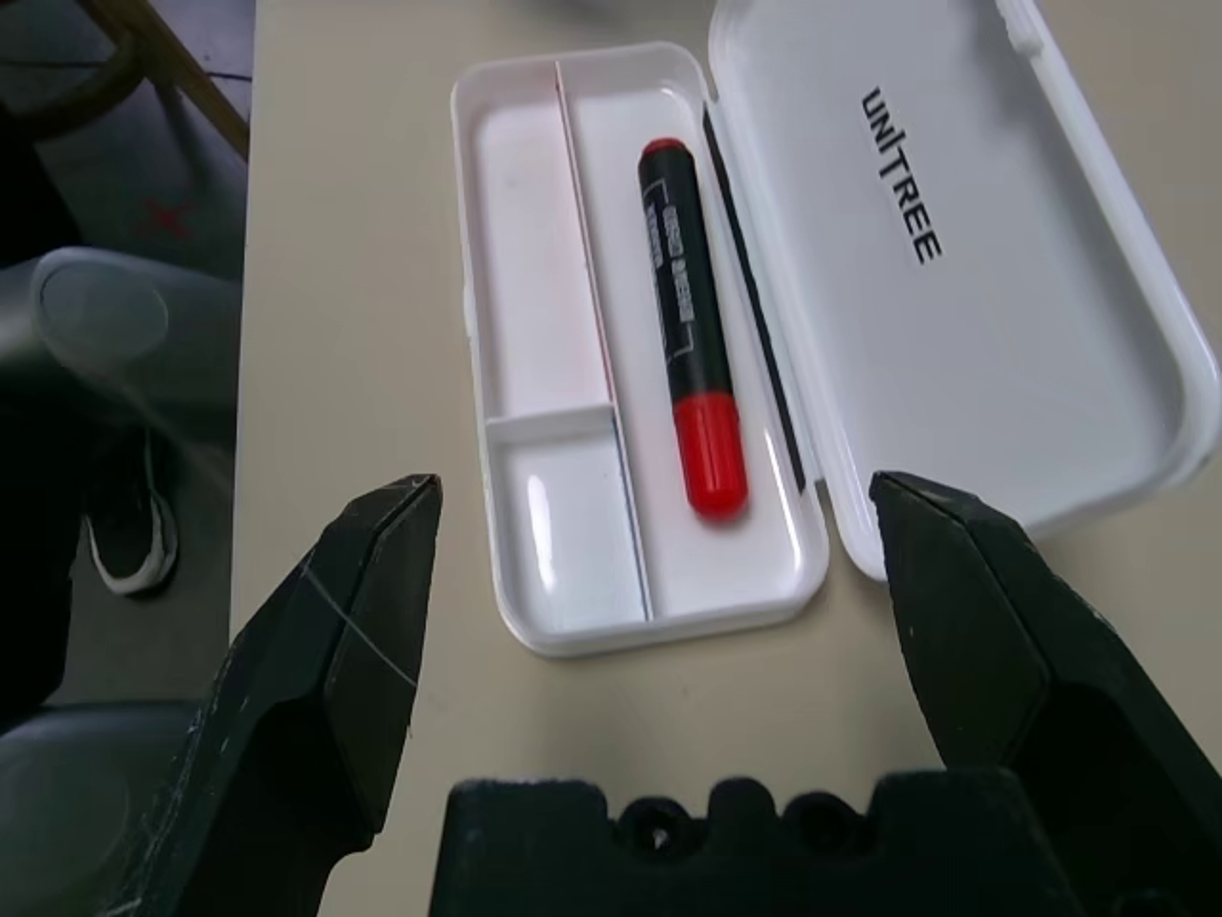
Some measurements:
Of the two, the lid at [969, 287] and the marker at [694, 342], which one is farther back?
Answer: Farther: the marker
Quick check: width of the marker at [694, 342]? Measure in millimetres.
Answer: Just about 17 millimetres.
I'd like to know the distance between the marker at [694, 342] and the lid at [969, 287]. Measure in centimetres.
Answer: Around 7.3 centimetres.
